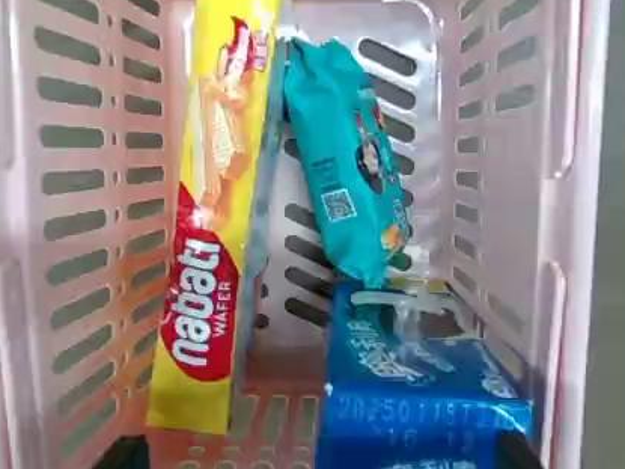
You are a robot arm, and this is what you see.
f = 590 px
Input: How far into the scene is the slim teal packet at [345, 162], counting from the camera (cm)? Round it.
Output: 28
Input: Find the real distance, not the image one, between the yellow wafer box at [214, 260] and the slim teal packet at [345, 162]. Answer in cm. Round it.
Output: 8
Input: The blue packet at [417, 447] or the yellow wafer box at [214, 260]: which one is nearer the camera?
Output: blue packet
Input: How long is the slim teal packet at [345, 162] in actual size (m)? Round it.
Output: 0.12
